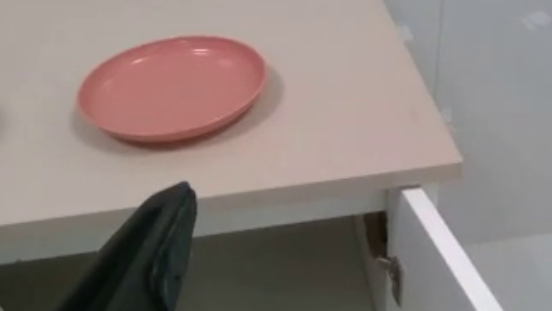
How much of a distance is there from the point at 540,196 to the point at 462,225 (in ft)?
0.661

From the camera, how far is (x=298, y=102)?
510 millimetres

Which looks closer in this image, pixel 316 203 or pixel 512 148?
pixel 316 203

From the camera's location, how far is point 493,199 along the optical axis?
1.246 metres

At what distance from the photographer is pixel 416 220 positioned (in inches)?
16.32

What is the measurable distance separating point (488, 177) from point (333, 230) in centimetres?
53.9

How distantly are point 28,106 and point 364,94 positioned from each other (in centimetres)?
30.8

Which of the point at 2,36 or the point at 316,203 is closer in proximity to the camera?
the point at 316,203

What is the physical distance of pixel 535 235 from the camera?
127.7 centimetres

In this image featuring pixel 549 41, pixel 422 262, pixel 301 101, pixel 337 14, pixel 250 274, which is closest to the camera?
pixel 422 262

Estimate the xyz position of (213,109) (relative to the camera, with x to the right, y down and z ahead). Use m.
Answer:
(-0.054, -0.039, 0.517)

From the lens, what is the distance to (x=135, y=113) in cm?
52.8

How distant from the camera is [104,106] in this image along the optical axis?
535mm

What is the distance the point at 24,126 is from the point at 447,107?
2.657 feet

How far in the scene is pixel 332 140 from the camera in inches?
18.13

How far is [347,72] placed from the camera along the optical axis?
539 mm

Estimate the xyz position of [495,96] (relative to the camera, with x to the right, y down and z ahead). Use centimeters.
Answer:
(44.6, -12.2, 109.9)

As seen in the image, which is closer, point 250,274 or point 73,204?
point 73,204

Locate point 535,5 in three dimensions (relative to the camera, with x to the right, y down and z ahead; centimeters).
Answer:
(47.5, -27.6, 98.8)

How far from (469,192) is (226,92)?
0.858 m

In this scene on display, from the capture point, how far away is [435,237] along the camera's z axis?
1.286ft

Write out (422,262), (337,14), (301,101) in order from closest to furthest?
(422,262) < (301,101) < (337,14)

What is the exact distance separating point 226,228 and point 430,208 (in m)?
0.164
